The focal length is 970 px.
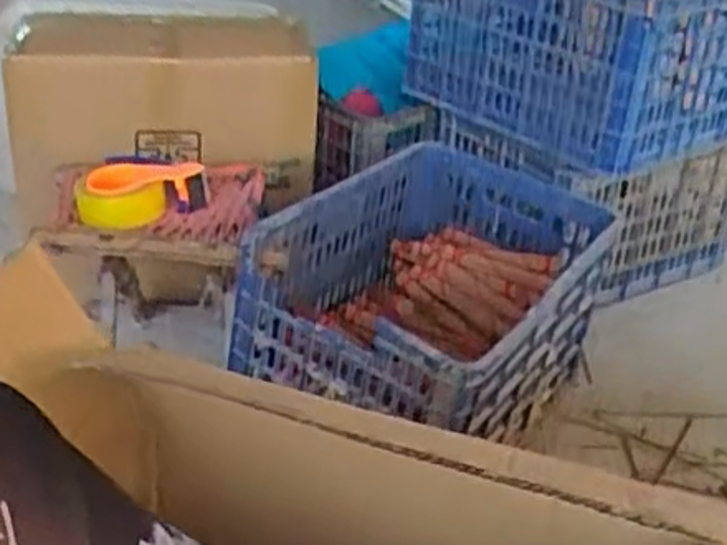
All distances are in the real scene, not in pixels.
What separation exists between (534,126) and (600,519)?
0.94 metres

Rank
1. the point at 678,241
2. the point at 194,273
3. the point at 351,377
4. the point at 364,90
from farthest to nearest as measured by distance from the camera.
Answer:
the point at 364,90
the point at 678,241
the point at 194,273
the point at 351,377

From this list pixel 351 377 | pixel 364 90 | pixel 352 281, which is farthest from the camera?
pixel 364 90

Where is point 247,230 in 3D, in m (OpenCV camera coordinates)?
(-0.141, -0.051, 1.179)

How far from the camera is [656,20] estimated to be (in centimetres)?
130.0

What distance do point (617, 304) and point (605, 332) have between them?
0.06m

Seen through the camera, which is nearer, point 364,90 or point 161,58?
point 161,58

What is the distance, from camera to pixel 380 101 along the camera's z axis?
1.94 m

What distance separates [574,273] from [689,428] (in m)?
0.38

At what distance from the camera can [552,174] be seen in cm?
145.8

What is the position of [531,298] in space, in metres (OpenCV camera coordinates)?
(0.220, 0.034, 1.283)

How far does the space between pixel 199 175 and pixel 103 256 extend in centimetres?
16.8

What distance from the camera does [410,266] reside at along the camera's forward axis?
1.39 metres

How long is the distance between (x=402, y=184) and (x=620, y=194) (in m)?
0.32

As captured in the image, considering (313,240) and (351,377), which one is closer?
(351,377)

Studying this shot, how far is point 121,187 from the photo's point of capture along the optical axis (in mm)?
1309

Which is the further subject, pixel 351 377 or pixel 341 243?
pixel 341 243

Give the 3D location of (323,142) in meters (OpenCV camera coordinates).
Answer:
(-0.072, -0.230, 1.726)

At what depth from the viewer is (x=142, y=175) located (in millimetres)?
1321

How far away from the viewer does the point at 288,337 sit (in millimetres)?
1161

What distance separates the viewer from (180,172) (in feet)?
4.27

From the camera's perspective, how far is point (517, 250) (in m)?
1.36

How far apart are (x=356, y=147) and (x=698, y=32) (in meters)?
0.59
